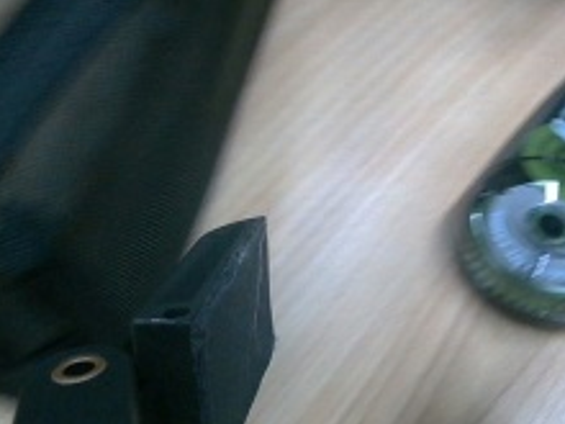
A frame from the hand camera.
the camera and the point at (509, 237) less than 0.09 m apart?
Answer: No.
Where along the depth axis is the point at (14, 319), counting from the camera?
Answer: Estimated at 10.6 cm.
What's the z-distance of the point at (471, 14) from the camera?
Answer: Estimated at 21.5 cm.
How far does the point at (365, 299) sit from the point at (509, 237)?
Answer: Looks like 4.1 cm.
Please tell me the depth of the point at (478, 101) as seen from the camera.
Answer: The depth is 18.6 cm.
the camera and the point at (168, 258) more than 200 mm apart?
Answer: No.
